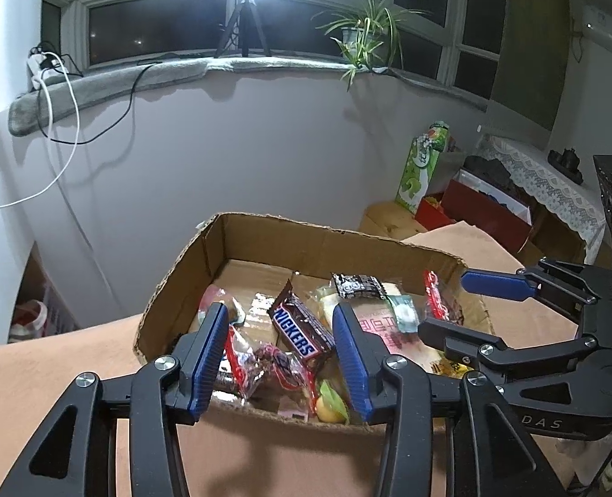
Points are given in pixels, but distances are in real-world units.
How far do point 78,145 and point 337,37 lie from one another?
68.4 centimetres

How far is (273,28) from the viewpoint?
3.264 feet

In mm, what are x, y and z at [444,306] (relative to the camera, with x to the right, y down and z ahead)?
(115, 48, 206)

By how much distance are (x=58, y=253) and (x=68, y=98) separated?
1.221 feet

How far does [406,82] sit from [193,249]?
757 mm

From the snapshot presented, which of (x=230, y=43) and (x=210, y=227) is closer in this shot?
(x=210, y=227)

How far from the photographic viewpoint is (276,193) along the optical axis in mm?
696

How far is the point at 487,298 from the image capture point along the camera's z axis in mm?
305

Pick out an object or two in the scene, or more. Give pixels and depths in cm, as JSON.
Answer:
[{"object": "peach cloth", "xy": [286, 471], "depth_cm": 14.9}]

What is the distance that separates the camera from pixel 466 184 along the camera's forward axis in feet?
2.60

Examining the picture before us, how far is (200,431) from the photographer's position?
0.527ft

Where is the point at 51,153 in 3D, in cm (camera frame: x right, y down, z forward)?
(-49.6, -18.4, 35.2)

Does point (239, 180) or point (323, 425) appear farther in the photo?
point (239, 180)

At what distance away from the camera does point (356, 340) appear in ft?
0.31

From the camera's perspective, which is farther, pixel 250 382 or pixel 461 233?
pixel 461 233

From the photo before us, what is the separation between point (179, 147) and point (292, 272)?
39.7cm

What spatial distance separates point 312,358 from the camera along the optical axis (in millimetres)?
190

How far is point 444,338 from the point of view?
0.440 ft
